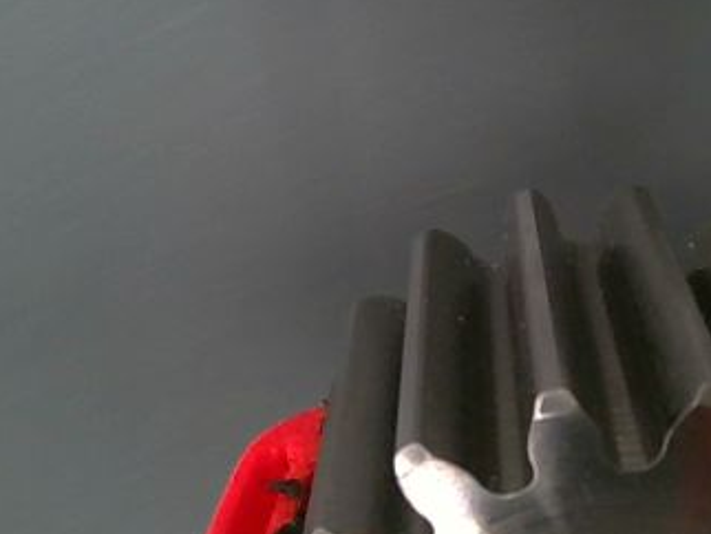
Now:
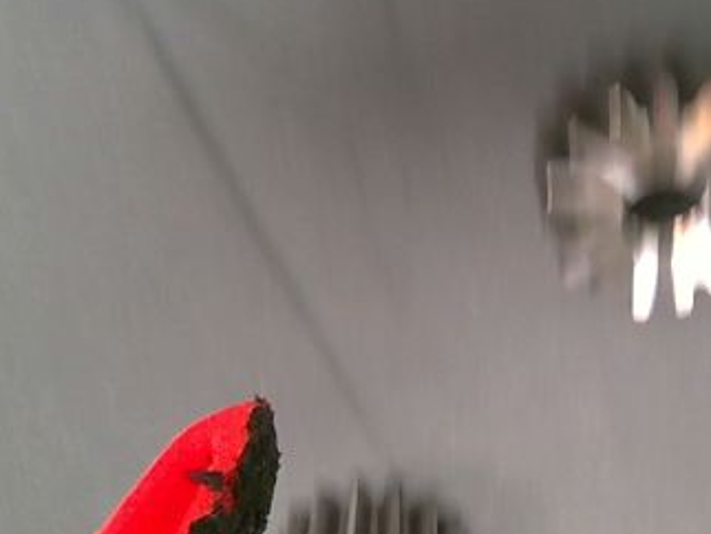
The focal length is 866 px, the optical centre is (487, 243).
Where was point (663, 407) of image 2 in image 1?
hidden
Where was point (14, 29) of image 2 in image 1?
out of view
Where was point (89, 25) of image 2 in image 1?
out of view
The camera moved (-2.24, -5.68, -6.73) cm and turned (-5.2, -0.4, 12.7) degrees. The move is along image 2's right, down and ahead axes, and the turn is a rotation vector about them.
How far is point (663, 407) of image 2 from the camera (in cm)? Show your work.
Match in image 1: hidden, so can't triangulate
Depth ≈ 21.6 cm
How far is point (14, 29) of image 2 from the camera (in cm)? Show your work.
Match in image 1: out of view, so can't triangulate
Depth ≈ 15.6 cm
